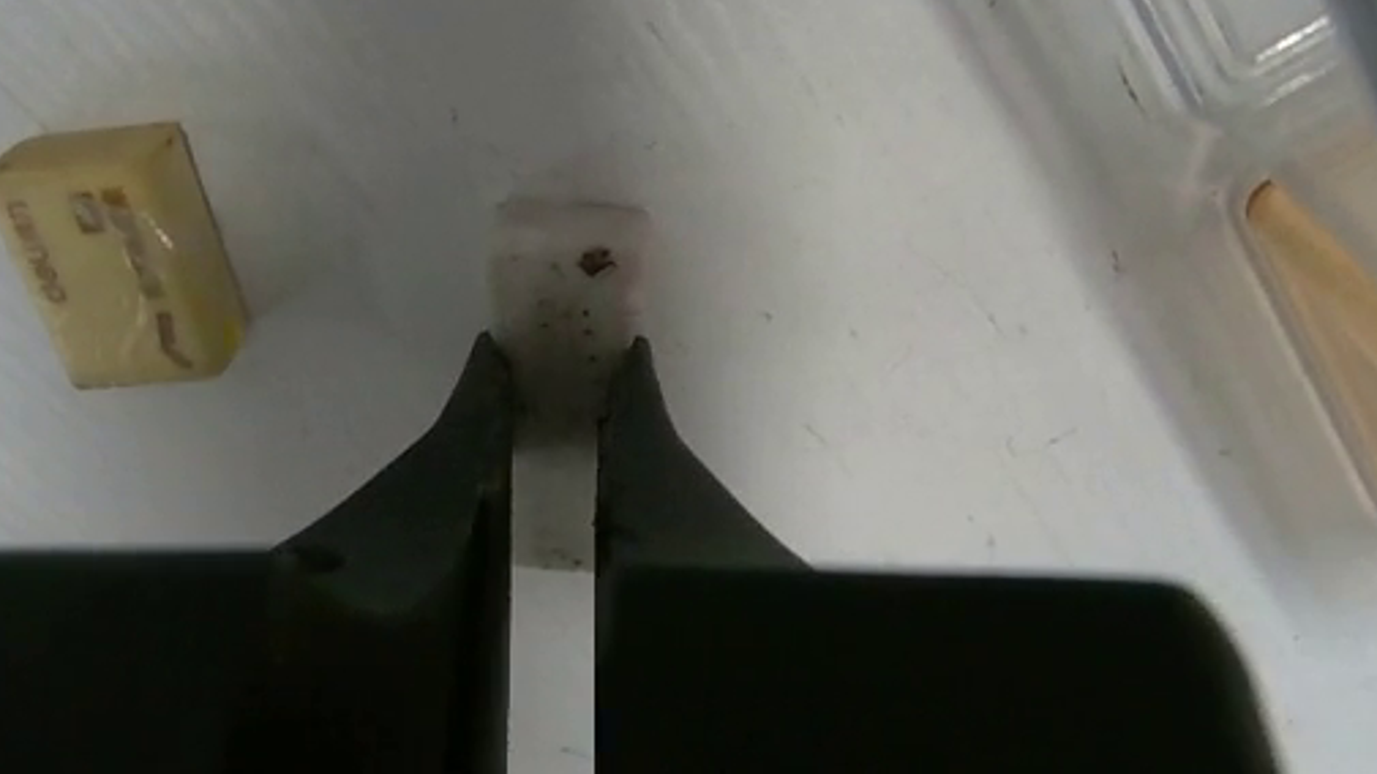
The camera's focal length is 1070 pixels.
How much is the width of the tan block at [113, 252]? 24 millimetres
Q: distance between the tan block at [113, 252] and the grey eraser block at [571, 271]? 57 millimetres
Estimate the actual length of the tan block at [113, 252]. 34 millimetres
